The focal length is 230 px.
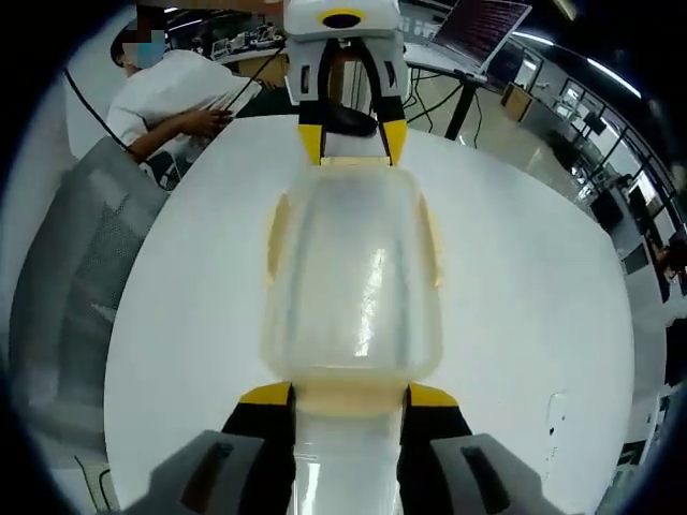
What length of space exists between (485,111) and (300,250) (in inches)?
151.68

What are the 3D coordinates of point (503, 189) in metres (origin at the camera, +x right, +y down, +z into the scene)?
(0.280, -0.151, 0.306)

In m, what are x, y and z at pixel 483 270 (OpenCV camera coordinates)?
(0.162, -0.005, 0.230)

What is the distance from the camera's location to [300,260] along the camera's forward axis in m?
0.191

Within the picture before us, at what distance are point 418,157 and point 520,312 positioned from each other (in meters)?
0.268

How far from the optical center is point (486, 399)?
170mm

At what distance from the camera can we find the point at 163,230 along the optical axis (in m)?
0.222

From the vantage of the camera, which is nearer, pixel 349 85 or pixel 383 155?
pixel 383 155

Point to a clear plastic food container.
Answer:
(354,279)

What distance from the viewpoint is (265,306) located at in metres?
0.191

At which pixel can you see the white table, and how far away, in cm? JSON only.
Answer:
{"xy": [515, 290], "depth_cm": 22.3}

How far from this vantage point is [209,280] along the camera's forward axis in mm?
201

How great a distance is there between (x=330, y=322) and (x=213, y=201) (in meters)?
0.218

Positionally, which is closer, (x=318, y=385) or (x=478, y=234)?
(x=318, y=385)

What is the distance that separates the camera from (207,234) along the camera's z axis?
0.223m

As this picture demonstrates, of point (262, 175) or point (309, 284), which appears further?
point (262, 175)

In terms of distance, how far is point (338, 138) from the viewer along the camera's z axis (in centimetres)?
31.1

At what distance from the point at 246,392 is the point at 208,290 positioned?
105 millimetres

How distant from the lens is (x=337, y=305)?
17.6cm
